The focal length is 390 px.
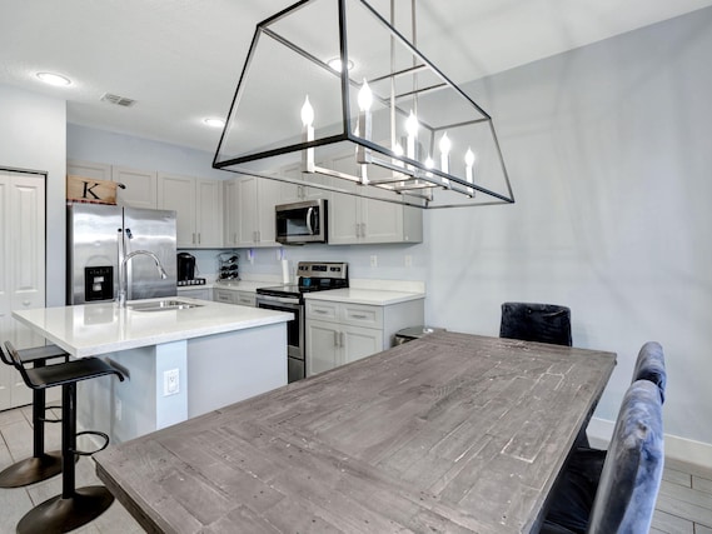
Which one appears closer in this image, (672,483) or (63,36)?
(672,483)

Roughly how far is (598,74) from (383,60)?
59.0 inches

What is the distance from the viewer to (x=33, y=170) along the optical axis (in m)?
3.43

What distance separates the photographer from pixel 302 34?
8.26 ft

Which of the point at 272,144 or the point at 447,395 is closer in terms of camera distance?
the point at 447,395

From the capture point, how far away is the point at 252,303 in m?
4.28

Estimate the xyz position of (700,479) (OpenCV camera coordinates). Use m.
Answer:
(1.95, 1.20, 2.10)

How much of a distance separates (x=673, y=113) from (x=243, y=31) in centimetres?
276

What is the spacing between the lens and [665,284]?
2347 mm

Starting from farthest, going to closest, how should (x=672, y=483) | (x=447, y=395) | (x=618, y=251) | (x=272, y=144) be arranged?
(x=272, y=144), (x=618, y=251), (x=672, y=483), (x=447, y=395)

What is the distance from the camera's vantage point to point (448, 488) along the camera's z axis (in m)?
0.82

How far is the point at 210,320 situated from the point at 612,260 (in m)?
2.60

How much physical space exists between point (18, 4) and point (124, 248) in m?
2.09

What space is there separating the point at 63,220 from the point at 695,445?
5109 millimetres

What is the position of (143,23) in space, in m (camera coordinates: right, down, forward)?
(-1.31, -1.51, 2.43)

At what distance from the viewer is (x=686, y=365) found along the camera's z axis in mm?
2279

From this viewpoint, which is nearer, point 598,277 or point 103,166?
point 598,277

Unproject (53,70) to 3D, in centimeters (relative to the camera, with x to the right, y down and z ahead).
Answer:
(-231, -150, 304)

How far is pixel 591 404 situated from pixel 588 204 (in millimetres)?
1812

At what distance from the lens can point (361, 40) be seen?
2583 millimetres

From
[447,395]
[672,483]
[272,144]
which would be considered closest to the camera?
[447,395]

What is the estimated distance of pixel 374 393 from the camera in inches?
54.8

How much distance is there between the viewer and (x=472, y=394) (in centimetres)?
137
